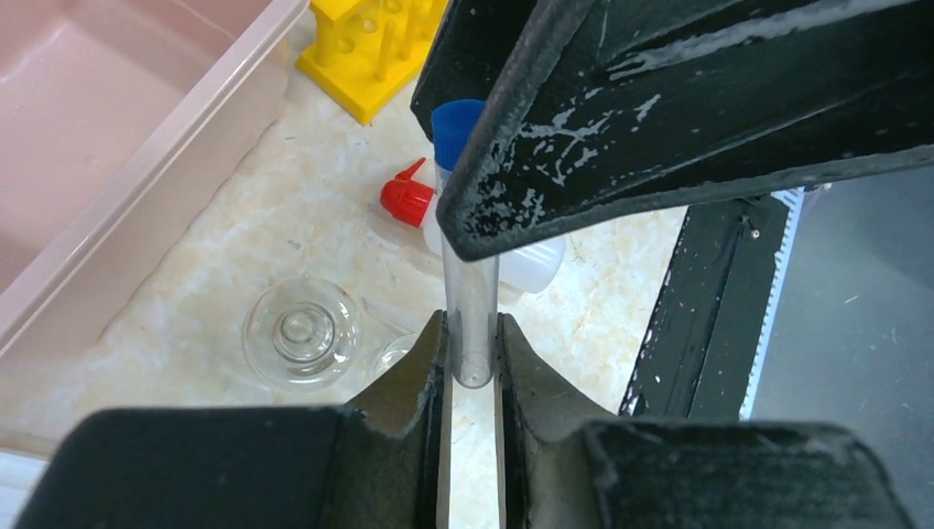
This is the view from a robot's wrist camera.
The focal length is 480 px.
[request] Does reaching the blue-capped tube at [468, 289] with the camera take a longer move than reaching the flask at [301, 332]?
[reply] no
[request] A vertical partition drawn in the image halfway between the blue-capped tube at [468, 289] and the flask at [301, 332] splits the picture in two. Which part holds the flask at [301, 332]: right or left?
[reply] left
[request] From the camera's view, would pushing the flask at [301, 332] on its right side make it slide toward the blue-capped tube at [468, 289]?
[reply] no
